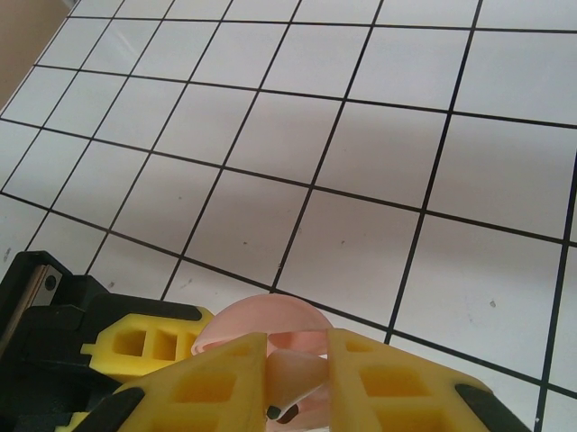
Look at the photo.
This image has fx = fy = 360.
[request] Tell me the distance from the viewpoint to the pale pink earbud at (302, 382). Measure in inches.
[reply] about 3.3 inches
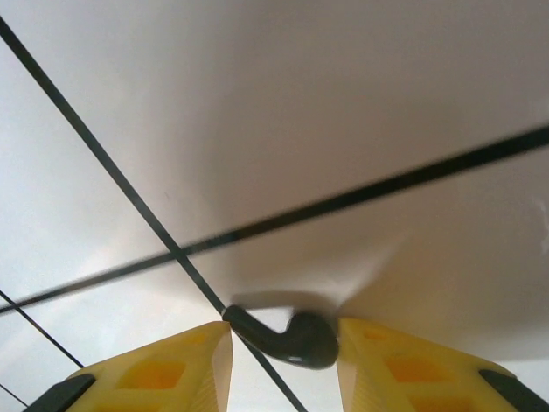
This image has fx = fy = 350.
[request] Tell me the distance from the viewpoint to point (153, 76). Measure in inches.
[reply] about 2.7 inches
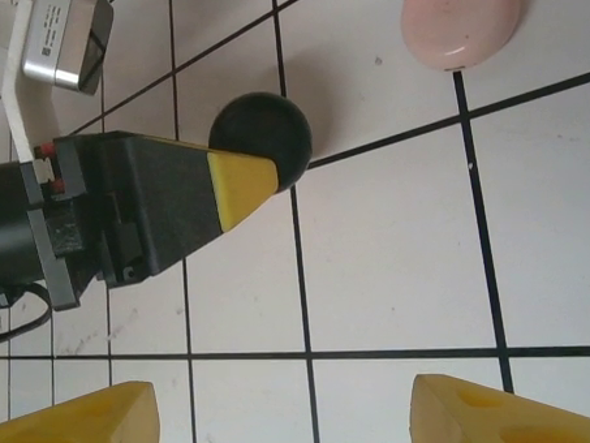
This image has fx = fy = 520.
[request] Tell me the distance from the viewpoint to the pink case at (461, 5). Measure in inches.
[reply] about 8.2 inches
